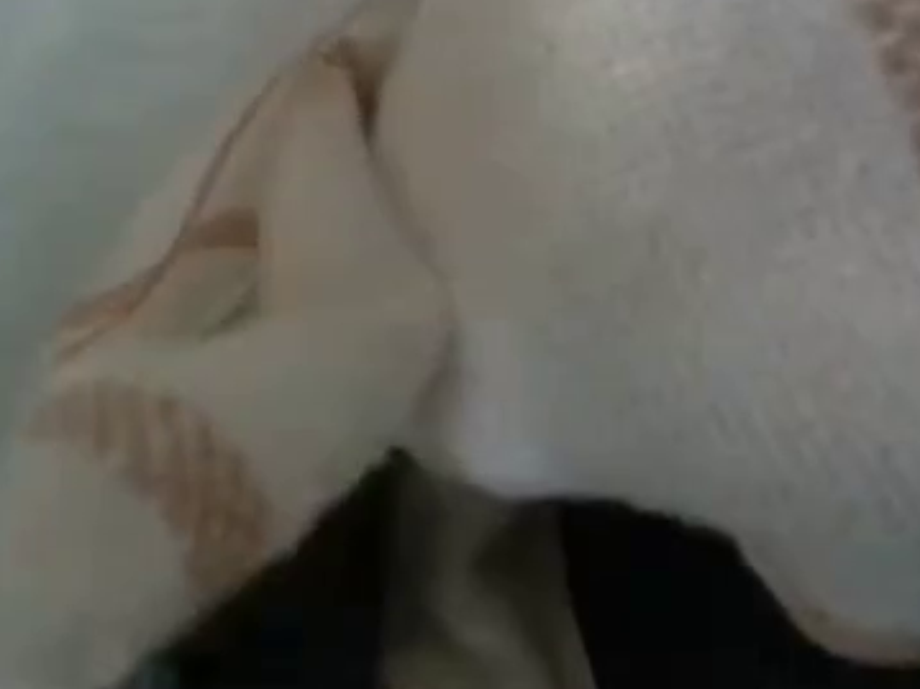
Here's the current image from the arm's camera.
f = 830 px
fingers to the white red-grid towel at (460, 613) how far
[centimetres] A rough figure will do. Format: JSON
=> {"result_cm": 2}
